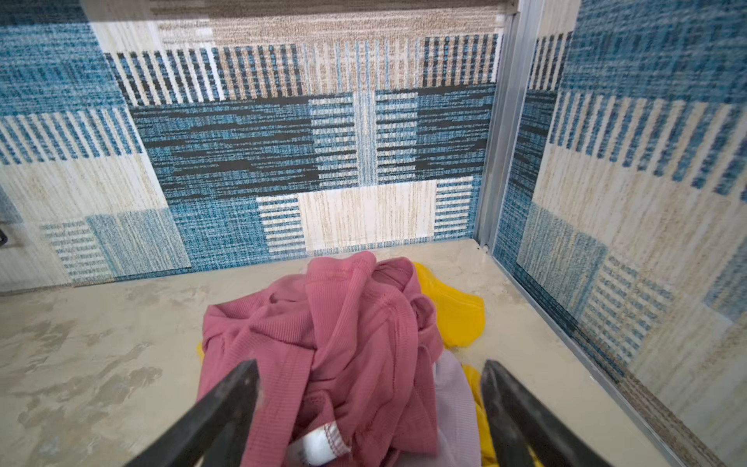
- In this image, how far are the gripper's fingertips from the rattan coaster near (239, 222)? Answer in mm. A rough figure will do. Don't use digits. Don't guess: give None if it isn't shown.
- None
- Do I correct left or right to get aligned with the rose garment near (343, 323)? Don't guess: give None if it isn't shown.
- Left
